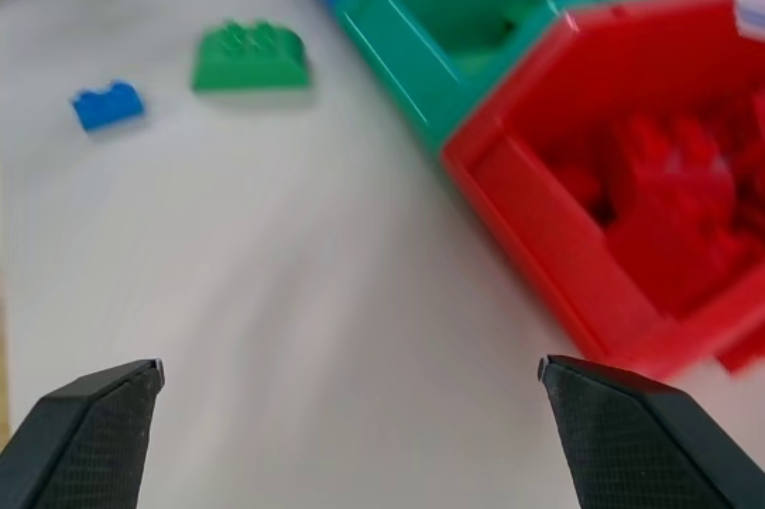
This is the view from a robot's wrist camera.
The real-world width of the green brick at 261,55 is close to 0.03 metres.
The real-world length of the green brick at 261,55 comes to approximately 0.06 metres.
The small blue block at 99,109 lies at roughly 0.27 metres from the camera.
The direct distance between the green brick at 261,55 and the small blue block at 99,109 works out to 0.09 metres.
